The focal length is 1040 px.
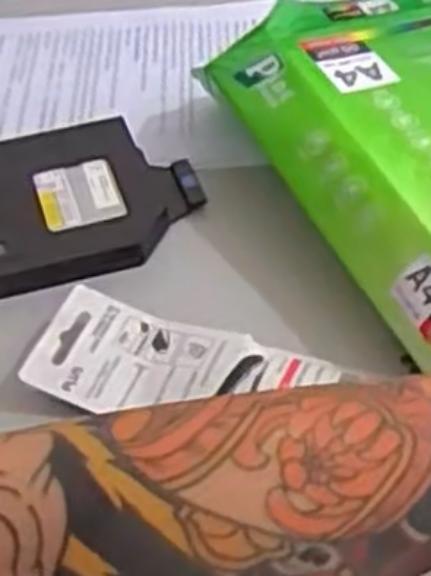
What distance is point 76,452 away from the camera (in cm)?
29.8

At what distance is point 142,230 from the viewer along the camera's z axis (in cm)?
61.5

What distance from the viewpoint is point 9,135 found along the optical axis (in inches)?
27.47

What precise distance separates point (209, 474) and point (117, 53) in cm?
57.6

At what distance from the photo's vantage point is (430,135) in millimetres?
572

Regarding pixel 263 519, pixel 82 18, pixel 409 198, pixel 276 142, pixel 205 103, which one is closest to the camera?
pixel 263 519

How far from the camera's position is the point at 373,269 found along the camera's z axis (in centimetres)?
51.8

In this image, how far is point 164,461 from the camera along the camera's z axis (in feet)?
0.97

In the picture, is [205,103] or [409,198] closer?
[409,198]

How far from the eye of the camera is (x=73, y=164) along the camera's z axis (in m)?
0.67

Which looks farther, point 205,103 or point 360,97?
point 205,103

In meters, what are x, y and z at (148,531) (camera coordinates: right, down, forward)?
(-0.019, 0.068, 0.290)

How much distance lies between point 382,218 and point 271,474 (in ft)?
0.87

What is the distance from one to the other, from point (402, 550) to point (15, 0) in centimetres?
71.7

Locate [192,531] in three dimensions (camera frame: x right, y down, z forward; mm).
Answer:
(-7, 68, 290)

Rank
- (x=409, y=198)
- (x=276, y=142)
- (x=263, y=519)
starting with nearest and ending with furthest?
(x=263, y=519), (x=409, y=198), (x=276, y=142)

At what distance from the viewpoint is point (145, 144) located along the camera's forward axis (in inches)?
27.88

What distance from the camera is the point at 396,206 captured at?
533 millimetres

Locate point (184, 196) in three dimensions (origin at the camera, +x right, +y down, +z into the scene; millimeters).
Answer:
(-19, -56, 651)

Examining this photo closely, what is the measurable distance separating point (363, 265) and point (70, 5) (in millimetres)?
470

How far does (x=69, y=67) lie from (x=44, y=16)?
8.5 centimetres

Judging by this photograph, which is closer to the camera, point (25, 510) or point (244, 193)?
point (25, 510)
